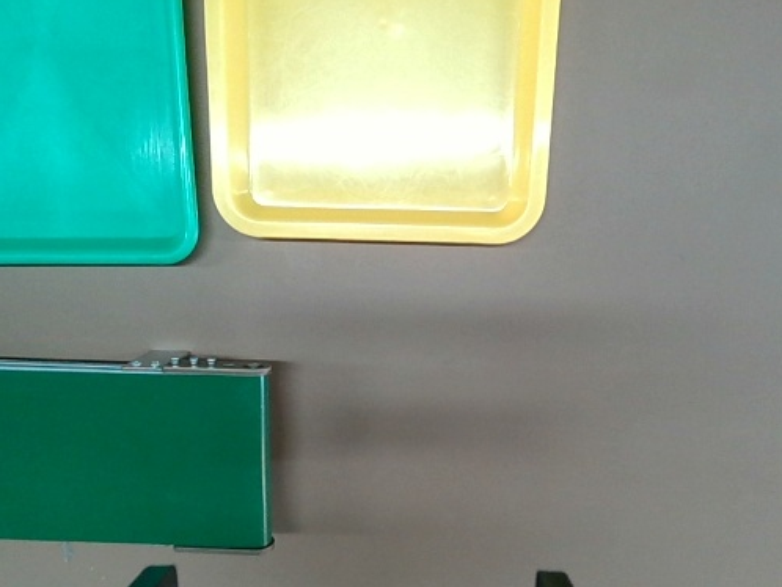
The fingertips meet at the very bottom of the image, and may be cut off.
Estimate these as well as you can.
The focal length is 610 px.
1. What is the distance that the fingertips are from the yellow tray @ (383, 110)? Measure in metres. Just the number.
0.42
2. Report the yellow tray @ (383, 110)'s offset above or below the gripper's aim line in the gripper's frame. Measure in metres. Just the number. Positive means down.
-0.22
